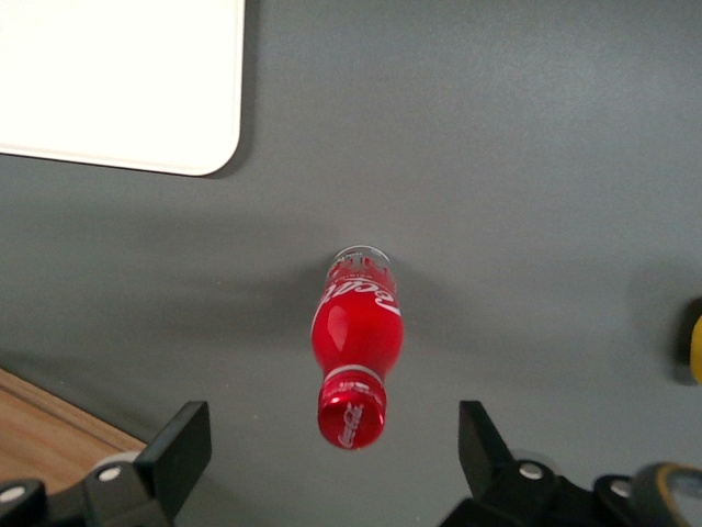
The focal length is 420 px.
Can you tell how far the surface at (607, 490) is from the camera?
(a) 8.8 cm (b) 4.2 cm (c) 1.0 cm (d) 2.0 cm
(a)

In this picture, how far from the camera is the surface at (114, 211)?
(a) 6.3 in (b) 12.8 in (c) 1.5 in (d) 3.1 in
(b)

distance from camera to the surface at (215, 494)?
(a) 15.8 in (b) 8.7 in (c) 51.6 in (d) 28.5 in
(a)

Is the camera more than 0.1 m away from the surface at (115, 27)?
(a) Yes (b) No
(a)

